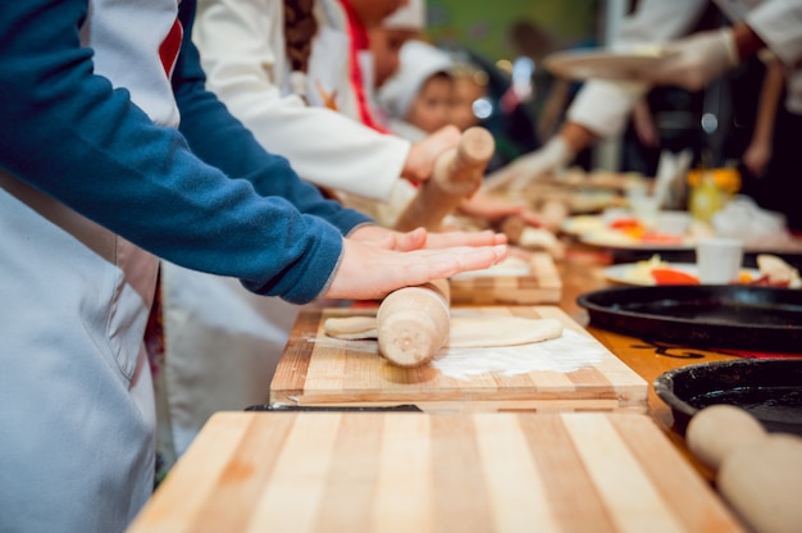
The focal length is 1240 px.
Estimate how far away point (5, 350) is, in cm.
122.9
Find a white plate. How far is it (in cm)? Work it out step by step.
Position in the image: (682, 267)
Edge pixels: (604, 273), (759, 270)
Size in pixels = sqrt((759 - 604)^2 + (273 - 270)^2) = 155 px
Physical size: about 22.6 cm
Distance = focal length * physical size / size in pixels = 1240 * 22.6 / 155 = 180.8 cm
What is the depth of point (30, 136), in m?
1.15
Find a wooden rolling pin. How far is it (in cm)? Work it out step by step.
Position in the image: (450, 181)
Edge pixels: (408, 231), (490, 133)
Size in pixels = sqrt((490 - 408)^2 + (231 - 133)^2) = 128 px
Physical size: about 16.9 cm
Distance = focal length * physical size / size in pixels = 1240 * 16.9 / 128 = 163.7 cm
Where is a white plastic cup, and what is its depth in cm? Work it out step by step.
Position in the image: (719, 259)
Edge pixels: (703, 282), (732, 238)
Size in pixels = sqrt((732 - 703)^2 + (282 - 238)^2) = 53 px
Physical size: about 7.1 cm
Distance = focal length * physical size / size in pixels = 1240 * 7.1 / 53 = 166.1 cm
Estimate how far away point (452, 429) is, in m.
1.13
